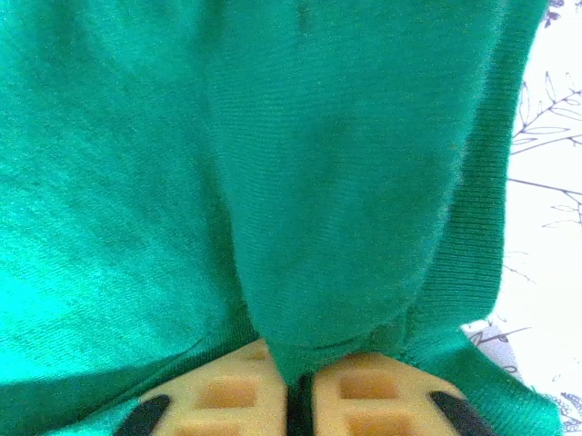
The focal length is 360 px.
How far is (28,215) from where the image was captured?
0.07m

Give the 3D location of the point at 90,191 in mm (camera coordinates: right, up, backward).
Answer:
(-43, 6, -74)

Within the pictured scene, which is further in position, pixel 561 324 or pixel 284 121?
pixel 561 324

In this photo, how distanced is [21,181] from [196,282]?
4.2cm

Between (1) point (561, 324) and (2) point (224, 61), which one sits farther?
(1) point (561, 324)

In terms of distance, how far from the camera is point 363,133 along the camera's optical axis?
6.7 cm

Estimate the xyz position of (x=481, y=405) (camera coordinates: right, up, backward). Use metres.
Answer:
(0.047, -0.047, -0.088)

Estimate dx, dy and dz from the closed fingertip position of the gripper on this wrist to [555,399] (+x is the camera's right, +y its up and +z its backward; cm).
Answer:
(7.4, -1.6, -0.7)

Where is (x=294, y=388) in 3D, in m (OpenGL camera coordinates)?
(0.000, -0.034, -0.070)

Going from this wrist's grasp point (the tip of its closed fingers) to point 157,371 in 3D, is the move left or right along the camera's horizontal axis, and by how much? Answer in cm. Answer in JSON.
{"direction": "left", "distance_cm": 3.5}

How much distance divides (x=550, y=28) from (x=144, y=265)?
0.10 meters

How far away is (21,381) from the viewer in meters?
0.09

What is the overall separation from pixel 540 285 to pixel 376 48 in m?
0.07

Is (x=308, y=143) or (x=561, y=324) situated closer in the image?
(x=308, y=143)

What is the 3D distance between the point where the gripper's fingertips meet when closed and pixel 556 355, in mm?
71

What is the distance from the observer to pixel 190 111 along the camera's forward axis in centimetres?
7.3

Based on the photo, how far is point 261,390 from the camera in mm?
65

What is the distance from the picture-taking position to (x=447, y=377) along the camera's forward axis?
0.296 feet

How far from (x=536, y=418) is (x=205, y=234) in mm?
96

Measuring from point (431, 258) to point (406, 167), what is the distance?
23 mm

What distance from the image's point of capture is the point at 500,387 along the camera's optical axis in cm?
9.2

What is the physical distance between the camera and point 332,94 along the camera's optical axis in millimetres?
65

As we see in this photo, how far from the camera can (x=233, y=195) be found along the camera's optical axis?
7.6 centimetres

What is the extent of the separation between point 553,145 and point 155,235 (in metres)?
0.09
